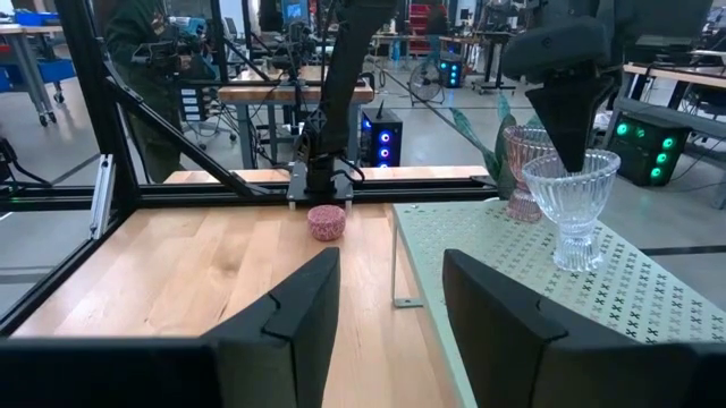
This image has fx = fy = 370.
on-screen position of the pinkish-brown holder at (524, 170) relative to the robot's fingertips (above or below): above
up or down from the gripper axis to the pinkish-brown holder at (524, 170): down
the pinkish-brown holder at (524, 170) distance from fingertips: 26.4 centimeters
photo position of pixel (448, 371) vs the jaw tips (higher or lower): lower
